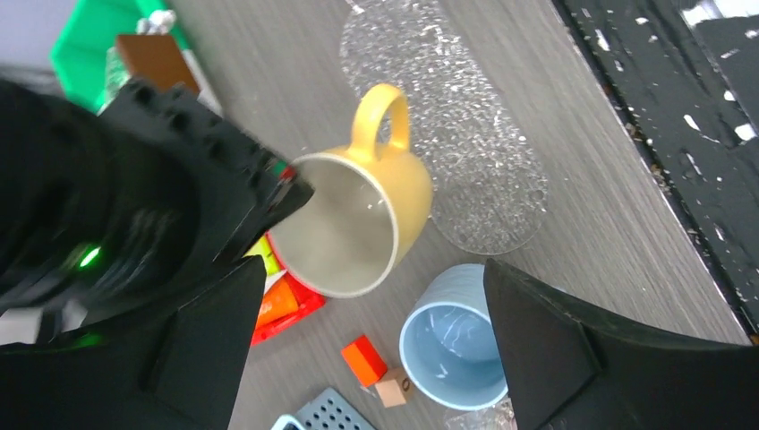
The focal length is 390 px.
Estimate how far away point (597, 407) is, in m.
0.071
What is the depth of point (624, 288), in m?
0.339
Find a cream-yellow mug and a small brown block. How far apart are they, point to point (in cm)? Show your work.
Cream-yellow mug: at (341, 242), depth ≈ 24.9 cm
Small brown block: at (394, 387), depth ≈ 42.9 cm
Difference in the image plane ≈ 17.8 cm
Depth difference = 42.9 - 24.9 = 18.0 cm
Straight-line distance = sqrt(difference in the image plane^2 + depth difference^2) = sqrt(17.8^2 + 18.0^2) = 25.3 cm
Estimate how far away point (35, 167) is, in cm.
7.8
